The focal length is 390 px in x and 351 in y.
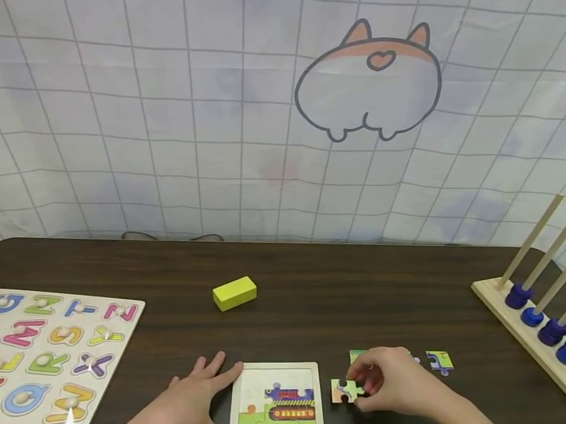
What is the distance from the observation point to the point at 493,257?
2.376 feet

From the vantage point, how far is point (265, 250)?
2.378 feet

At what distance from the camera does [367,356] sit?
437 mm

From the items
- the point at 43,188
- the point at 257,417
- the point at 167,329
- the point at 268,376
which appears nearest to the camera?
the point at 257,417

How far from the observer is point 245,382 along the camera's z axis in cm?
47.9

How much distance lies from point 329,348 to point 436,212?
1.163 feet

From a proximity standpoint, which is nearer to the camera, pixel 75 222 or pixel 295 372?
pixel 295 372

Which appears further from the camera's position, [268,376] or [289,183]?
[289,183]

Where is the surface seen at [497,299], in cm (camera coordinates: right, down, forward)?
(34.9, 15.8, 61.3)

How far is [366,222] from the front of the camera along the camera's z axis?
72.5 centimetres

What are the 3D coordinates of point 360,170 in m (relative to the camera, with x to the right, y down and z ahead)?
(0.127, -0.075, 0.638)

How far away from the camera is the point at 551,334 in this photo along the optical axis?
53.7 centimetres

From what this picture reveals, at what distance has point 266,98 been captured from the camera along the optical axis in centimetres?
56.7

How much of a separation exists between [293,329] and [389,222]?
0.30 metres

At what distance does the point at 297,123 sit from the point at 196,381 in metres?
0.41

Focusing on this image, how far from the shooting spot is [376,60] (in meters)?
0.51

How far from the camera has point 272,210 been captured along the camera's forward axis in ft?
2.32

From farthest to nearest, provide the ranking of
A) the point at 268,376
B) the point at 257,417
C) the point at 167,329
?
the point at 167,329, the point at 268,376, the point at 257,417

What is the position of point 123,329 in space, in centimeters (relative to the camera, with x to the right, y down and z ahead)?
(-22.3, 18.3, 53.5)

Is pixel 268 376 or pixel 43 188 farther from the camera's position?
pixel 43 188

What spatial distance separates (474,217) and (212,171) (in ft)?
1.57

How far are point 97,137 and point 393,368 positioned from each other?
549 millimetres

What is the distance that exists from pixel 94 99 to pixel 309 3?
0.32m
